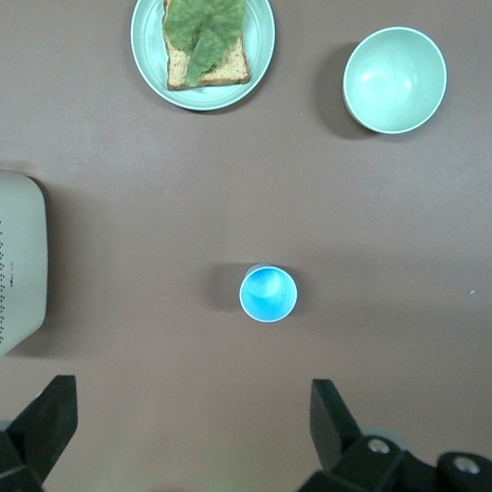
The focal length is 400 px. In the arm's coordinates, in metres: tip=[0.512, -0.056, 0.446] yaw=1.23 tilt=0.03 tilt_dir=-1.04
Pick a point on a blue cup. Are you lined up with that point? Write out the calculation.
Blue cup: at (268, 292)
Going straight down, the gripper lands at: (218, 258)
Gap right in the picture: about 0.074 m
Gap up in the picture: about -0.051 m
Picture right, in the arm's axes = (cos(yaw), sin(yaw)) = (cos(1.23), sin(1.23)) = (0.334, 0.942)
Picture up, in the arm's axes = (-sin(yaw), cos(yaw)) = (-0.942, 0.334)
Move = gap right * picture right + gap up * picture up = 0.074 * (0.334, 0.942) + (-0.051) * (-0.942, 0.334) = (0.073, 0.053) m
Goal = tip + move = (0.512, -0.056) + (0.073, 0.053) = (0.585, -0.003) m
Distance to move = sqrt(0.073^2 + 0.053^2) = 0.090 m
Lined up (within 0.02 m)? 0.090 >= 0.02, so no
